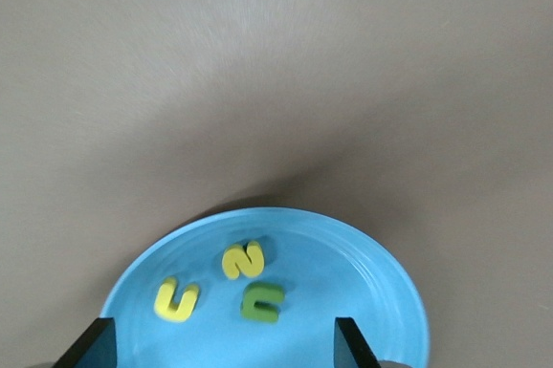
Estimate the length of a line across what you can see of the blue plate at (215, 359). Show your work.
Physical size ≈ 18.4 cm
Opposite edges: (103, 308), (423, 308)
Apparent size = 423 - 103 = 320 px
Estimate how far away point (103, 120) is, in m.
0.205
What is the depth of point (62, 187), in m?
0.213
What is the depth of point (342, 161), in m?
0.216
